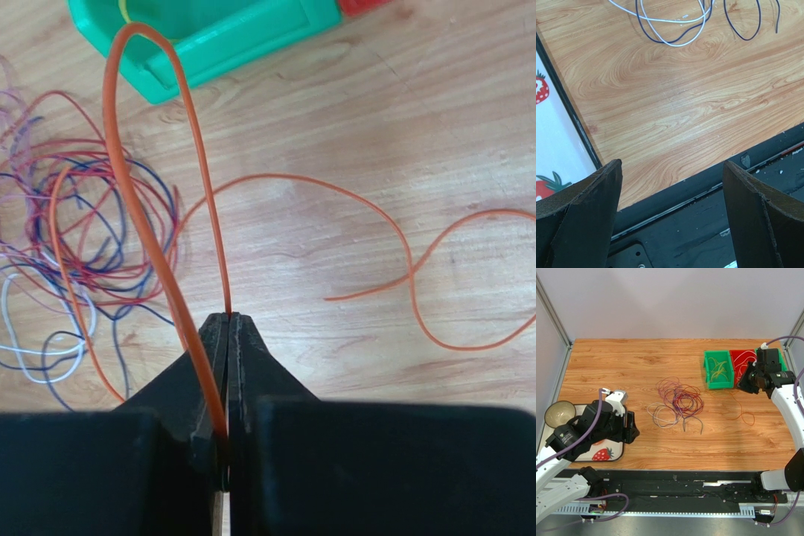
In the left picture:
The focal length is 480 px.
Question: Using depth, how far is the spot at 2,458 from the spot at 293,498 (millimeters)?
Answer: 20 mm

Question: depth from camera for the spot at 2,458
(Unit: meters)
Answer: 0.031 m

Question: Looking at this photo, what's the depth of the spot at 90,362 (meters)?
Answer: 0.400 m

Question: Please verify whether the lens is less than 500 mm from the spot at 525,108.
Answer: Yes

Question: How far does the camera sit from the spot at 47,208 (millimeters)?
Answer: 368 mm

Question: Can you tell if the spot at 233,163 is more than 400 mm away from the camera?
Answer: No

